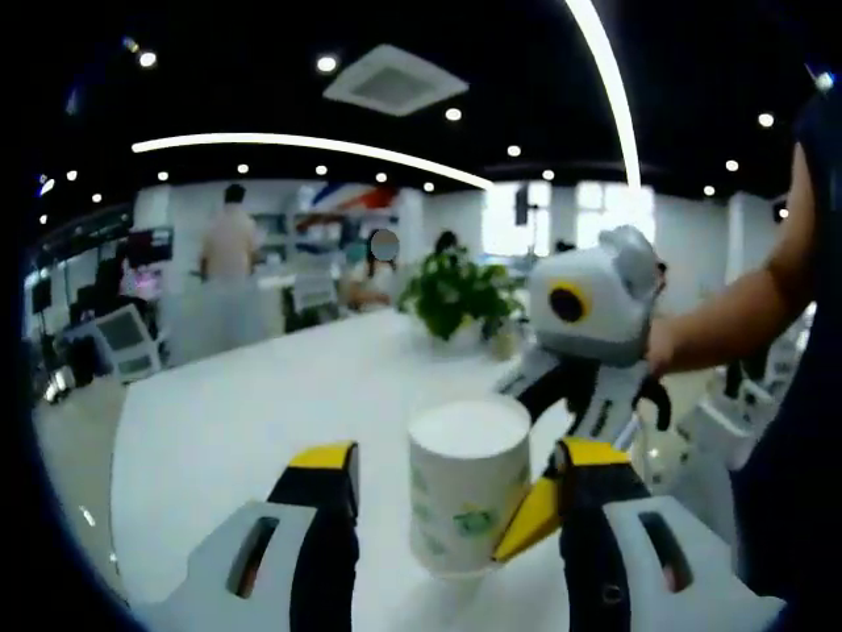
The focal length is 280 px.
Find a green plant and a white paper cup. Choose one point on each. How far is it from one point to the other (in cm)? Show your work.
Green plant: at (454, 290), depth ≈ 77.3 cm
White paper cup: at (469, 444), depth ≈ 9.9 cm
Offset in the image plane ≈ 13.8 cm
Depth offset = 77.3 − 9.9 = 67.4 cm
Straight-line distance = √(offset in the image plane² + depth offset²) = √(13.8² + 67.4²) = 68.8 cm
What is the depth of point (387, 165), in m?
5.599
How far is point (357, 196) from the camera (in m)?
5.390
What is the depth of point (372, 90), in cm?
169.4
